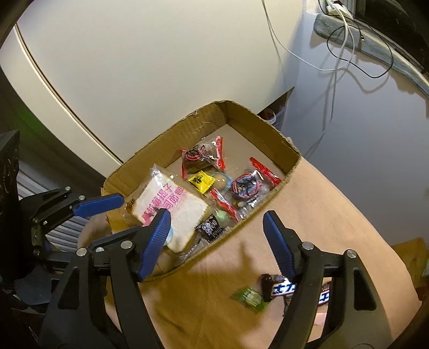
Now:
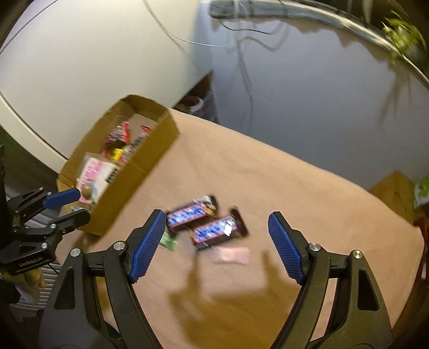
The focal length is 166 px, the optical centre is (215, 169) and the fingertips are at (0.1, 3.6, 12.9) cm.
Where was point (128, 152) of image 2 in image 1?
[225, 187]
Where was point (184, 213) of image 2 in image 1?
[291, 285]
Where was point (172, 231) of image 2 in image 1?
[271, 297]
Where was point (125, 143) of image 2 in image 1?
[215, 169]
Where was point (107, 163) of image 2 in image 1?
[191, 195]
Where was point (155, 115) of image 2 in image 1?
[258, 140]
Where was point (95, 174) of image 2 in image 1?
[170, 205]
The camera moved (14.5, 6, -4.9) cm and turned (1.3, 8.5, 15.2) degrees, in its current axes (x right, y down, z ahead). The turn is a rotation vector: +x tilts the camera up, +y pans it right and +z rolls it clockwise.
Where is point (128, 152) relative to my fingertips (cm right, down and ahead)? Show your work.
Match in image 1: (225, 187)
Lens distortion: too large to triangulate
Depth ~ 27.7 cm
Right of the camera ~ -16.1 cm
Down from the camera ~ -3.1 cm
Offset = (right, down, depth) - fingertips = (-16.1, -3.1, 27.7) - (0.1, 3.6, 12.9) = (-16.2, -6.7, 14.8) cm
Between the fingers? no
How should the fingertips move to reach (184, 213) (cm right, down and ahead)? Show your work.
Match in image 1: (291, 285)
Lens distortion: too large to triangulate
Depth ~ 21.0 cm
Right of the camera ~ -4.1 cm
Down from the camera ~ 5.8 cm
Offset = (right, down, depth) - fingertips = (-4.1, 5.8, 21.0) - (0.1, 3.6, 12.9) = (-4.2, 2.2, 8.1) cm
Between the fingers? no
